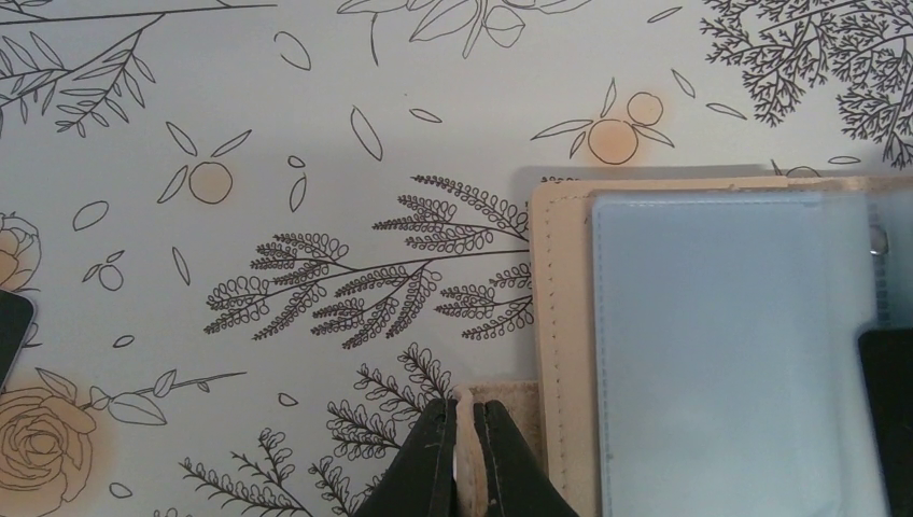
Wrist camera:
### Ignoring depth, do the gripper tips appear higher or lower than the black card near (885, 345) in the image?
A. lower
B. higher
A

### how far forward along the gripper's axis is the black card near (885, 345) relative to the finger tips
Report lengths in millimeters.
12mm

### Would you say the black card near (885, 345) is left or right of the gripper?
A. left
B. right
B

